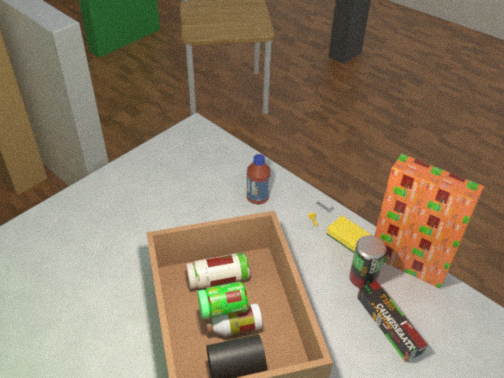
Guess how far the point at (90, 49) is from the lens.
Answer: 3.42 m
Along the viewing direction, how far away is the point at (272, 257)?
Answer: 1.39 m
Of the box located at (424, 218) and the sponge located at (346, 232), which is a longer way from the camera?
Answer: the sponge
Give me the difference in range between the point at (384, 49) and the bottle located at (236, 322), the first being farther.
Answer: 2.32 m
I want to know how far the point at (398, 328) is from the camera.
Answer: 1.22 m
What's the depth of the point at (187, 250) in this frame?
Answer: 1.34 m
What's the depth to the can located at (367, 261)?
Answer: 1.26 m
